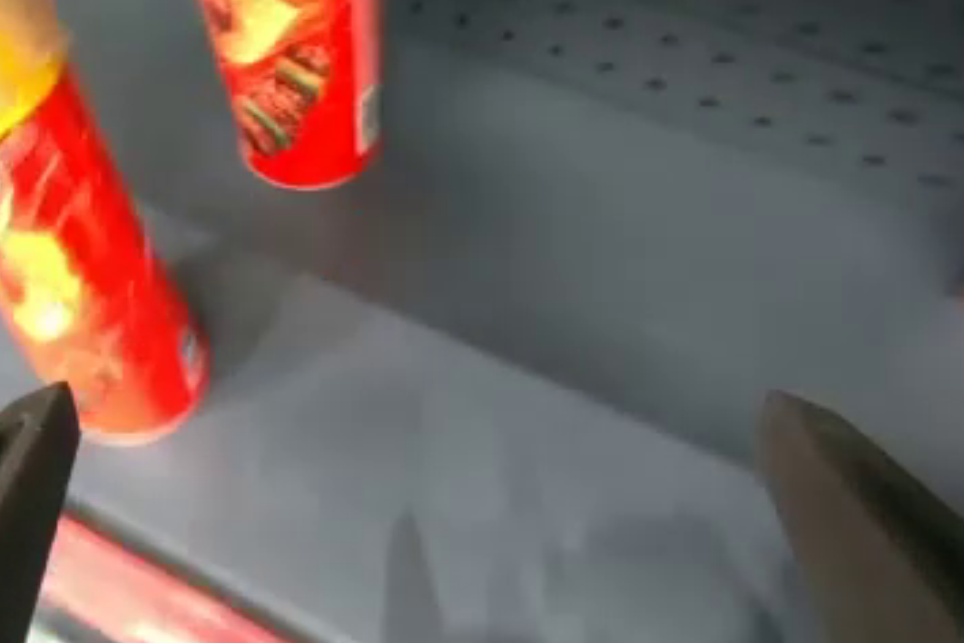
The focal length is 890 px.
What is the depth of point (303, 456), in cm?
38.0
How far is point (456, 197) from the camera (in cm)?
43.2
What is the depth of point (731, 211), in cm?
41.7
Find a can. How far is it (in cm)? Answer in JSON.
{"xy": [287, 4], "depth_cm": 33.6}
